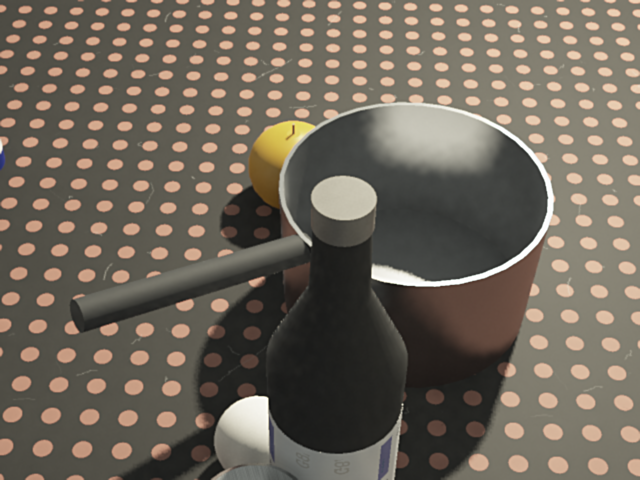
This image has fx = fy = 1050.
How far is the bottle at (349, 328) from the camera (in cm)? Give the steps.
Actual size: about 6.2 cm
Edges: (277, 328), (395, 328)
Apparent size = 395 - 277 = 118 px
Distance = focal length * actual size / apparent size = 1050 * 6.2 / 118 = 55.2 cm
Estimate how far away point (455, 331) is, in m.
0.739
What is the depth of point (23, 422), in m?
0.753
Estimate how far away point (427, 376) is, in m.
0.772
